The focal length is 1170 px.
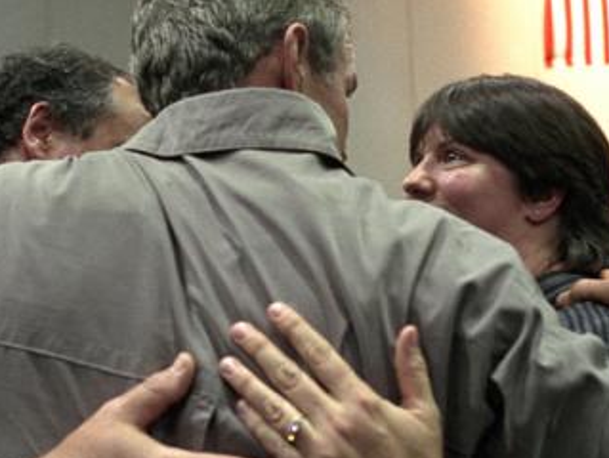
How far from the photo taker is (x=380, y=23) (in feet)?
21.7

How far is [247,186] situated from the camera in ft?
4.10

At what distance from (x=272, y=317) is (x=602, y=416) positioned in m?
0.33

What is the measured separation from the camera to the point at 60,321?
45.4 inches

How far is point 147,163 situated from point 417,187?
2.33ft

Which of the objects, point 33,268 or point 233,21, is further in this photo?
point 233,21

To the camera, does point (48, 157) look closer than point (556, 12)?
Yes

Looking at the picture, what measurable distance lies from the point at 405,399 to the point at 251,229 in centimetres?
24

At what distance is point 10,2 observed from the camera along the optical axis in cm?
655

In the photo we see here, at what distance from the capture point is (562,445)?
1.12 meters

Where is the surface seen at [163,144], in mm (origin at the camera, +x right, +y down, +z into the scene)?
(-159, -95, 1318)

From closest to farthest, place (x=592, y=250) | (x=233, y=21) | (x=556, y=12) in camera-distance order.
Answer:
(x=233, y=21)
(x=592, y=250)
(x=556, y=12)

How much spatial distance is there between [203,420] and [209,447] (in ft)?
0.10

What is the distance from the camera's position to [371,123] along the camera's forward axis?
649cm

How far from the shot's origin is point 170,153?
1.30 metres

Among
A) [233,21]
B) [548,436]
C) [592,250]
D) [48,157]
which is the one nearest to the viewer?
[548,436]

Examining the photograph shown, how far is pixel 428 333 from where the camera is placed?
3.79 feet

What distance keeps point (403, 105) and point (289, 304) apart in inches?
213

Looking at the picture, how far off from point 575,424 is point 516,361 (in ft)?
0.27

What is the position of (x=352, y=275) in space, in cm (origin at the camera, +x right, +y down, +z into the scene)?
(5, 5, 117)

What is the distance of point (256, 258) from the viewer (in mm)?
1190

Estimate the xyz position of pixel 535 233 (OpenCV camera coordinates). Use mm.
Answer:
(367, 8, 1883)

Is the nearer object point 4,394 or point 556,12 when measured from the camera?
point 4,394
